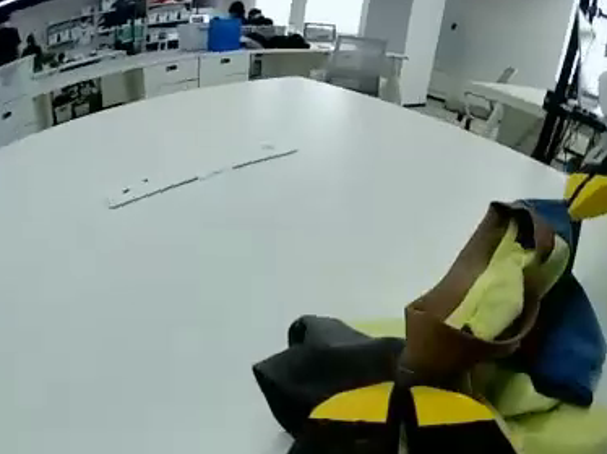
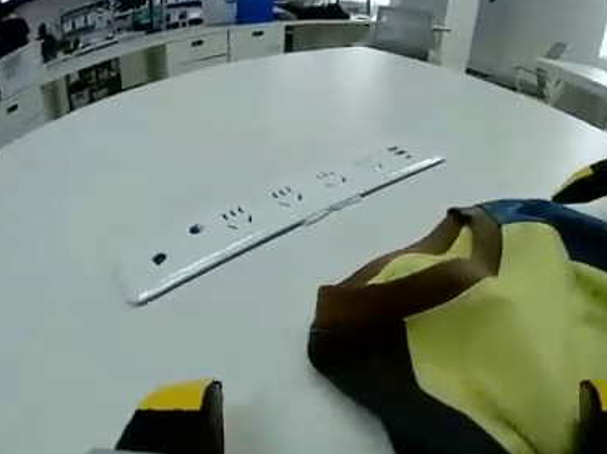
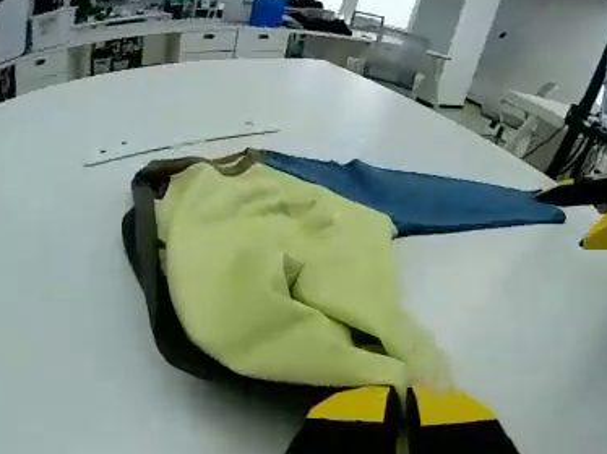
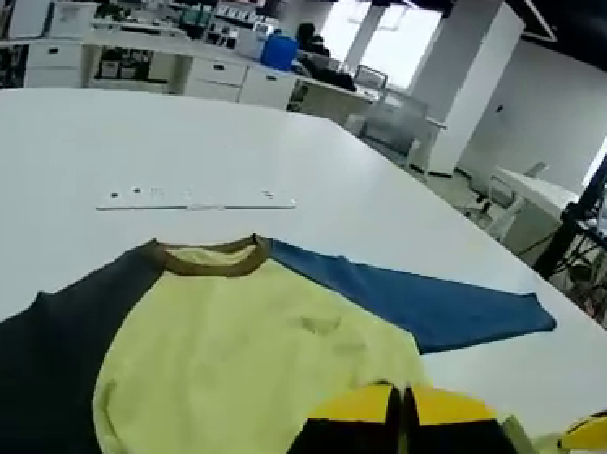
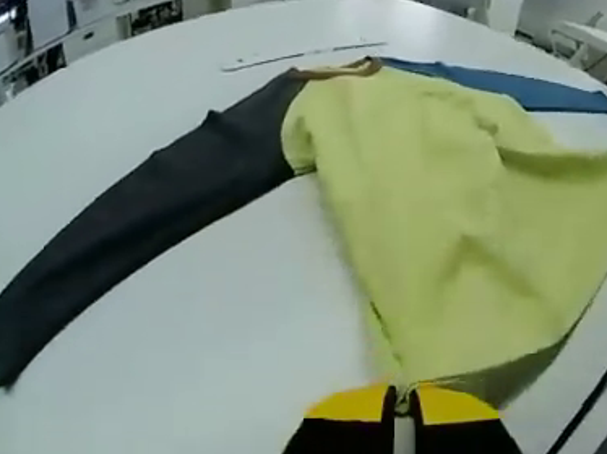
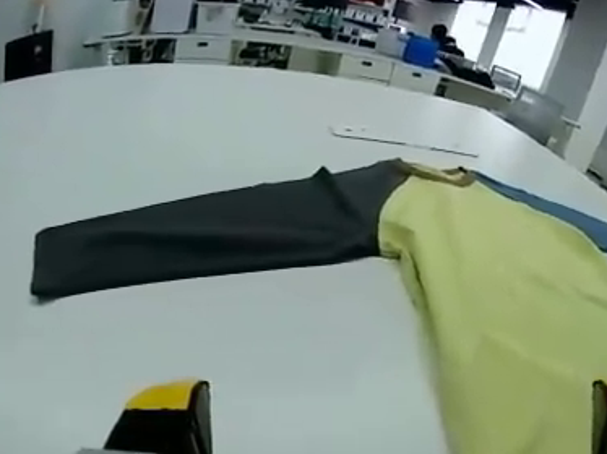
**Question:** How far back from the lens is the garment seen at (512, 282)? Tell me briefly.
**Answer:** The depth is 0.271 m.

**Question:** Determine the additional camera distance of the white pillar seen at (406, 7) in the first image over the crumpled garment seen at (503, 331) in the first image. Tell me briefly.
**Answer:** Something like 3.316 m.

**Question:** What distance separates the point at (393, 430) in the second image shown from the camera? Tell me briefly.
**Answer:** Maybe 0.111 m.

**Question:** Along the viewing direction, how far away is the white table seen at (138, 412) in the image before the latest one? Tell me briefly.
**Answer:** Approximately 0.152 m.

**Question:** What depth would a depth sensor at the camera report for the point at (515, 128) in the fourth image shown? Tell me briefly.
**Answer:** That's 4.062 m.

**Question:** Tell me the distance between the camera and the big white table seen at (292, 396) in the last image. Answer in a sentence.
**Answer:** The big white table seen at (292, 396) in the last image sits about 0.174 m away.

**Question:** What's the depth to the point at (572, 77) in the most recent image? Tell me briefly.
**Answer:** It's about 3.046 m away.

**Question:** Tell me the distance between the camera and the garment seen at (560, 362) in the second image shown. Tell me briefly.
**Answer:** That's 0.109 m.

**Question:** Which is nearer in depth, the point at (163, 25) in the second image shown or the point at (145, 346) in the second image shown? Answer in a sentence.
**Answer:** That would be the point at (145, 346) in the second image shown.

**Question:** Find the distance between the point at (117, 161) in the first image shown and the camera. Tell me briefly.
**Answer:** Around 0.497 m.

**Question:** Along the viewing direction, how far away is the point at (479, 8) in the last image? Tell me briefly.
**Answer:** 5.152 m, roughly.

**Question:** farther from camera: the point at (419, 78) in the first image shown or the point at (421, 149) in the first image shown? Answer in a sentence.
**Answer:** That would be the point at (419, 78) in the first image shown.

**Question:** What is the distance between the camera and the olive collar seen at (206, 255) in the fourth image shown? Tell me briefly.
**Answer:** About 0.346 m from the camera.

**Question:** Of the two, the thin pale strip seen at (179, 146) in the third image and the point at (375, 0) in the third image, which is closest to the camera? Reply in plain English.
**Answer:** Closer: the thin pale strip seen at (179, 146) in the third image

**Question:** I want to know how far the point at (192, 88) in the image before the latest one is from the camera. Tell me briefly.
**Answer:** Roughly 0.435 m from the viewpoint.

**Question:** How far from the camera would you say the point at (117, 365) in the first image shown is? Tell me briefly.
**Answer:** It's 0.205 m away.

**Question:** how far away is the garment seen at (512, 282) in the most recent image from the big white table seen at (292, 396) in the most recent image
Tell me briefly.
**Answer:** That's roughly 0.227 m.

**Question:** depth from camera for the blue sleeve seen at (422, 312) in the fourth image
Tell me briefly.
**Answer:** Roughly 0.369 m from the viewpoint.

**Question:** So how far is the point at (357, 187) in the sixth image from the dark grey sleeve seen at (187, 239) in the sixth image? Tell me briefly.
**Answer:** Looks like 0.202 m.

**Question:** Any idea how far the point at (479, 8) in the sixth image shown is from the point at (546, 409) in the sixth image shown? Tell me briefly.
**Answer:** Roughly 7.413 m.

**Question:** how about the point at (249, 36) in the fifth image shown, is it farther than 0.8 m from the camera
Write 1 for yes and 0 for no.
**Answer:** 0

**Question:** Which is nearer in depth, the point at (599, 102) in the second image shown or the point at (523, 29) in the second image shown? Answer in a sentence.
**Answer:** The point at (599, 102) in the second image shown is nearer the lens.

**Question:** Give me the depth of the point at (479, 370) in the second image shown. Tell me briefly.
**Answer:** About 0.116 m.

